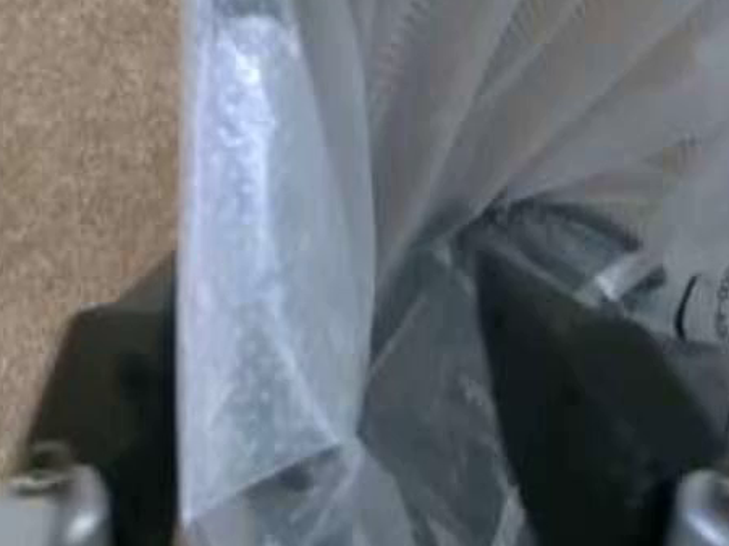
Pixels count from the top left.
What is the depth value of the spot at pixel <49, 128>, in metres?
Its depth is about 0.346 metres.
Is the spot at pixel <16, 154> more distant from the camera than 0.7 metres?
no
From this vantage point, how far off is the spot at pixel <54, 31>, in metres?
I'd estimate 0.357 metres.
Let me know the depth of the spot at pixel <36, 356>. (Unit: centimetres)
32.1 centimetres from the camera.
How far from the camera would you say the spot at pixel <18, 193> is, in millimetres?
Roughly 337 millimetres.
